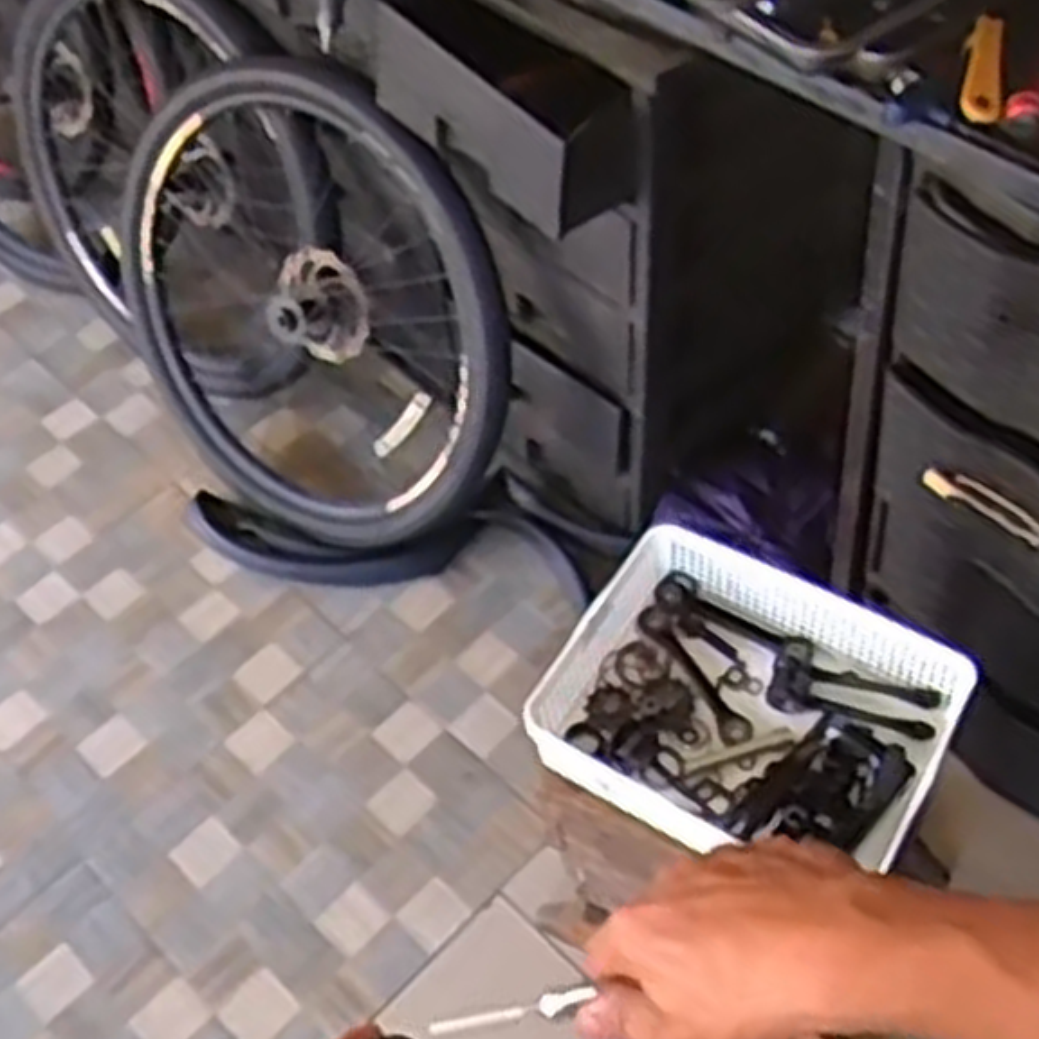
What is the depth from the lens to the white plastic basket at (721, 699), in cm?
119.6
